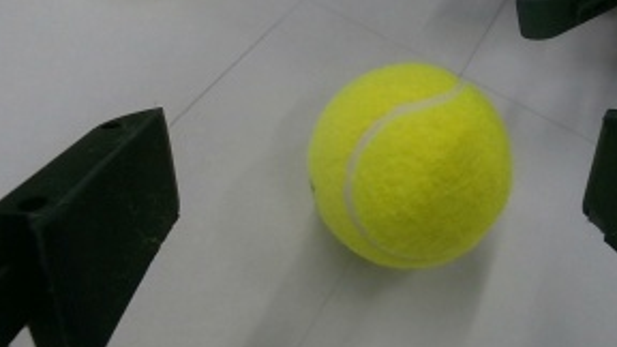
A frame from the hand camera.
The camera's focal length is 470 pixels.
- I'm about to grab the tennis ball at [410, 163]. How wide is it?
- 6 centimetres.
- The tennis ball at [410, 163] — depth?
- 13 centimetres.
